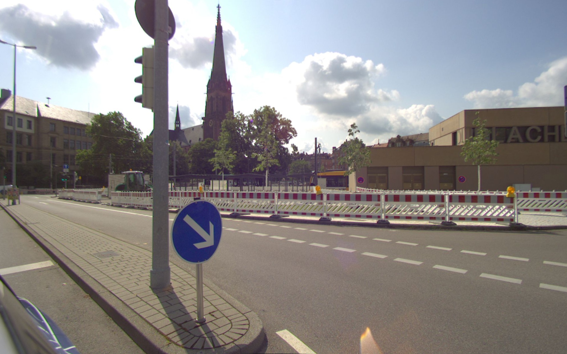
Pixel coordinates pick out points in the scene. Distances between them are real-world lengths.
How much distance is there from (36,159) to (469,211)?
9825cm

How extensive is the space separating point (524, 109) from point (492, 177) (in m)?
5.97

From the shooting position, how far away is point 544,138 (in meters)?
24.3

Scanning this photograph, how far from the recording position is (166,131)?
377cm

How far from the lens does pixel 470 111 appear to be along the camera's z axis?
82.0 ft

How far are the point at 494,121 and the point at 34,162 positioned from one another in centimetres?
9114

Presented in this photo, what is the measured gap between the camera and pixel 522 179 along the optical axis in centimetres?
2425

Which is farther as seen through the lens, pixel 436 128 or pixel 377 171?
pixel 436 128

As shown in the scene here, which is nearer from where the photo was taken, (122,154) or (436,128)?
(436,128)

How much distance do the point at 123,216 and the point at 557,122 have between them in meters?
32.5

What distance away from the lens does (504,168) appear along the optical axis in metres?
24.5

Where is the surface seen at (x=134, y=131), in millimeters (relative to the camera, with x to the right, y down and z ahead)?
(-38925, -11810, 79450)

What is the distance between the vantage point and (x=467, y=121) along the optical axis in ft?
82.2

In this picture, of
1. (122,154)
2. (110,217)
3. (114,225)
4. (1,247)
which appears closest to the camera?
(1,247)

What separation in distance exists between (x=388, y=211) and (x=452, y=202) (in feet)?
22.4

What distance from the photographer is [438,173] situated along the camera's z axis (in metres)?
25.3

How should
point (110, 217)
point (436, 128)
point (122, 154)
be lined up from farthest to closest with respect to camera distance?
point (122, 154) → point (436, 128) → point (110, 217)

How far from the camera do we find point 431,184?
25399 millimetres

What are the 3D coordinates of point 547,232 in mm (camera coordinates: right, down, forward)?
(8632, 1749, 9472)

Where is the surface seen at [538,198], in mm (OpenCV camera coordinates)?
(12237, 1033, 13922)

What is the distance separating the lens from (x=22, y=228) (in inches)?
393

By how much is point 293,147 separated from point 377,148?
48.4 metres

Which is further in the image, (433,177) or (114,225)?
(433,177)
